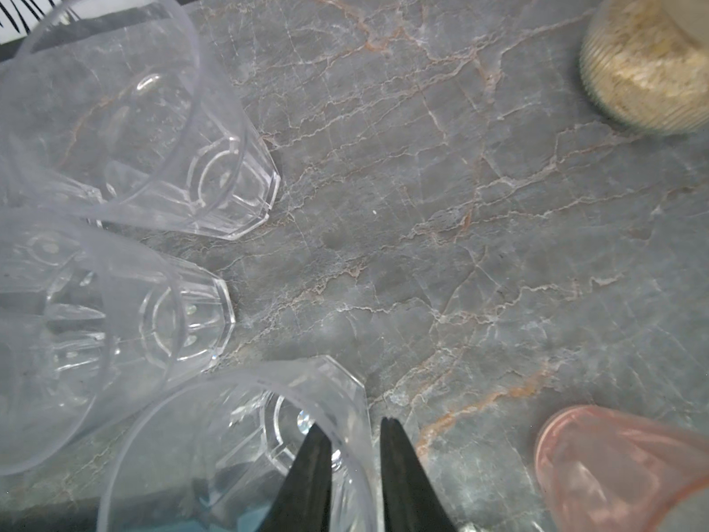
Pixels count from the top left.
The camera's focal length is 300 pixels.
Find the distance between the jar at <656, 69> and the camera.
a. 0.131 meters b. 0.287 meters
a.
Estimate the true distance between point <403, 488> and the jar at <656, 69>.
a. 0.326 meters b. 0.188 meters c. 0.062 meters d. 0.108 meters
b.
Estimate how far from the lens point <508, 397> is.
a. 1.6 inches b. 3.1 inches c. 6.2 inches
c.
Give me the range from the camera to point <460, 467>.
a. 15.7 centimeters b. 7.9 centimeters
a.
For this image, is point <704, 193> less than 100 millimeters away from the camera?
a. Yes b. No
b.
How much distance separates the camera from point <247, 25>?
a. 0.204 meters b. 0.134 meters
a.
